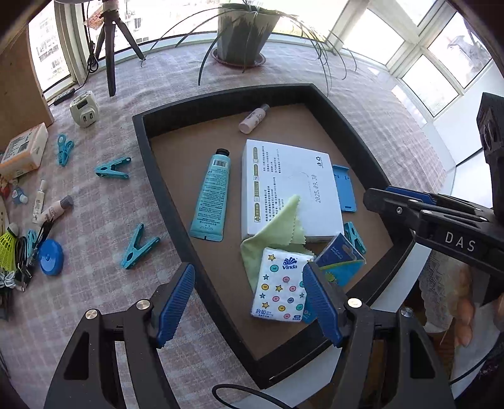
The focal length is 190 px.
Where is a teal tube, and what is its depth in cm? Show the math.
Pixel: (211, 201)
Opposite edges: (199, 192), (227, 196)
Size in the image = sqrt((227 - 199)^2 + (196 - 192)^2) = 28 px
Actual size: about 3.1 cm
Distance = focal length * actual size / size in the image = 190 * 3.1 / 28 = 21.0 cm
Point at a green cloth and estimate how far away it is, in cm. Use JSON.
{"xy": [277, 226], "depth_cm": 18.8}
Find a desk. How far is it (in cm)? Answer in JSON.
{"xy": [94, 283], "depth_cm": 16.0}
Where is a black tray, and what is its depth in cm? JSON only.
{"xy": [164, 188], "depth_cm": 16.9}
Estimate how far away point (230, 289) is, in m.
0.195
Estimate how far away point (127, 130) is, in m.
0.229
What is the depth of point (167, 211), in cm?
16.4
